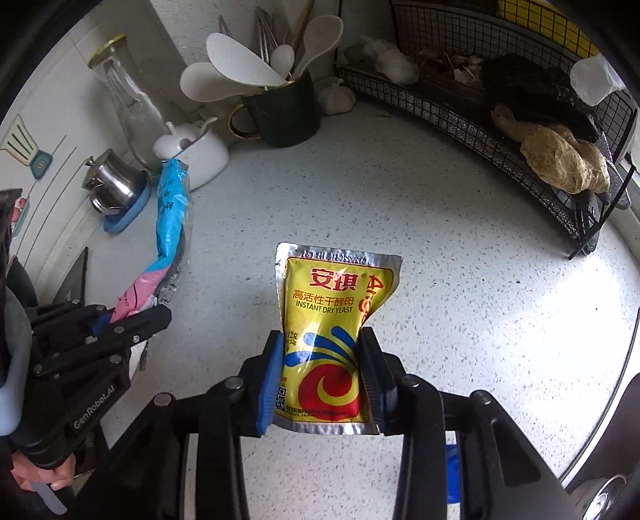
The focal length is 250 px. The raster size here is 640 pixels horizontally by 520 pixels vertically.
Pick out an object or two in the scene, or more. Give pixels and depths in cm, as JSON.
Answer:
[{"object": "yellow foil yeast sachet", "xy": [329, 320], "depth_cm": 11.0}]

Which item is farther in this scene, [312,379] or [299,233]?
[299,233]

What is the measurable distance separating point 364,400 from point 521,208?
0.23m

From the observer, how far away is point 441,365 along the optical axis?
14.4cm

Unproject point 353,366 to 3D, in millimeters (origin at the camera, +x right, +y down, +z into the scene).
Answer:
(14, 42, 103)

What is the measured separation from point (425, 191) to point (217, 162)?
0.803 ft

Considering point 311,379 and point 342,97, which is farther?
point 342,97

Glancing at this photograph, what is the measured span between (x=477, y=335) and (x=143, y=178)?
1.572 feet

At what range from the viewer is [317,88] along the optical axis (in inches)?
10.24

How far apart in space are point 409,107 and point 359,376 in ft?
0.92

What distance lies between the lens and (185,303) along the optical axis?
211 mm

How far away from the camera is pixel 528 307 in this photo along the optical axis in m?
0.14

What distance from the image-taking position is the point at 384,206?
0.677ft

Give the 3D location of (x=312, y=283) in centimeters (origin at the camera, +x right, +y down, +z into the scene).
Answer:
(-0.5, 0.5, 11.6)

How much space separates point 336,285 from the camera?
11.6 cm

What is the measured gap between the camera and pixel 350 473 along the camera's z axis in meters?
0.12

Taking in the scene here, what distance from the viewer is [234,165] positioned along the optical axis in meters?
0.29

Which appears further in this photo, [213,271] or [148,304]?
[213,271]
